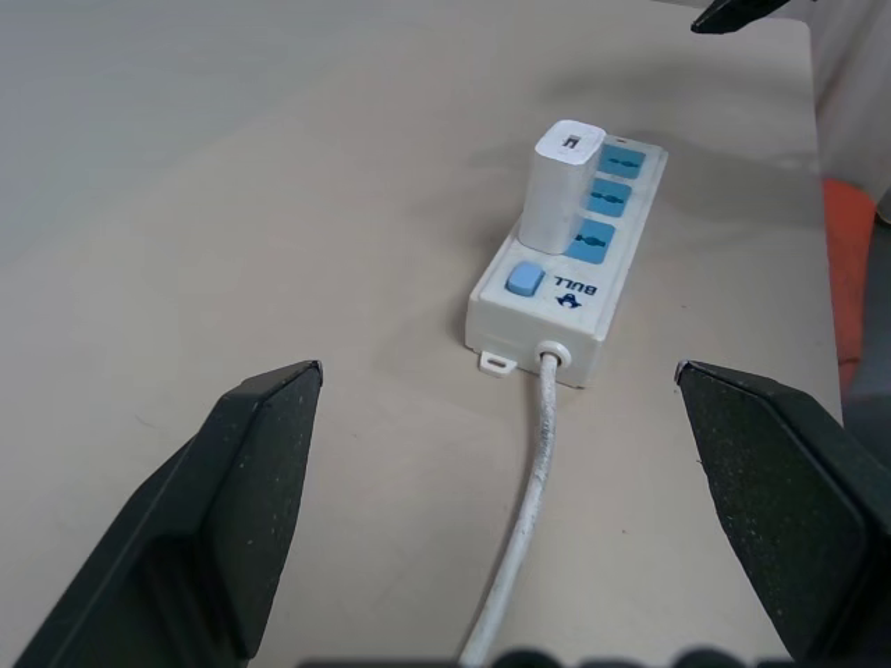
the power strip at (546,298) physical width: 5.3 centimeters
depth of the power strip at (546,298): 21.6 centimeters
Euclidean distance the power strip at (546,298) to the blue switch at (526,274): 1.2 centimeters
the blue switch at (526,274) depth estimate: 21.8 centimeters
